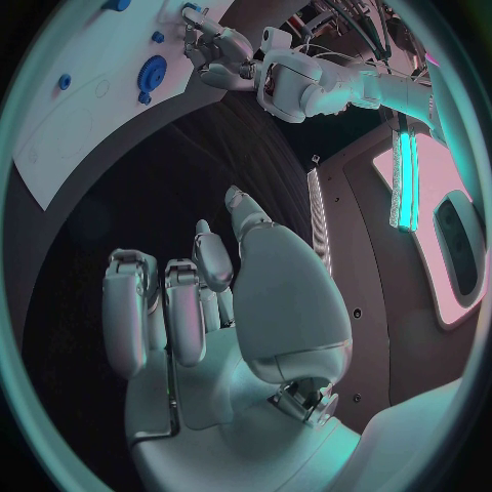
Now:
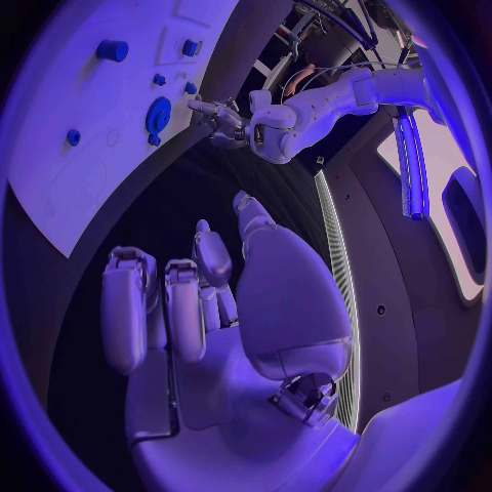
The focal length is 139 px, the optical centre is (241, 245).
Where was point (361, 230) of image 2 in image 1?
[346, 234]
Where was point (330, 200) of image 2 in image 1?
[320, 199]
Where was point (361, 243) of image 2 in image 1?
[345, 246]
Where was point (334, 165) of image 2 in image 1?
[328, 167]
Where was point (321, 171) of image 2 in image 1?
[314, 170]
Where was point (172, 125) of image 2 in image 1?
[166, 86]
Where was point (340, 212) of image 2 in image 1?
[328, 213]
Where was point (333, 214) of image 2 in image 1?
[321, 213]
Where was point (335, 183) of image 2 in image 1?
[327, 184]
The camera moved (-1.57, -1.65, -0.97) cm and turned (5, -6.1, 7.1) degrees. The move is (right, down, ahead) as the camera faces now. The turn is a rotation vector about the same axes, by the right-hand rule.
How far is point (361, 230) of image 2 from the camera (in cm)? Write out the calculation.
In image 1: (346, 234)
Lens distortion: too large to triangulate
Depth by eye ≈ 133.4 cm
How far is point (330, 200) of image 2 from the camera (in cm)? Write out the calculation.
In image 1: (320, 199)
Lens distortion: too large to triangulate
Depth by eye ≈ 209.1 cm
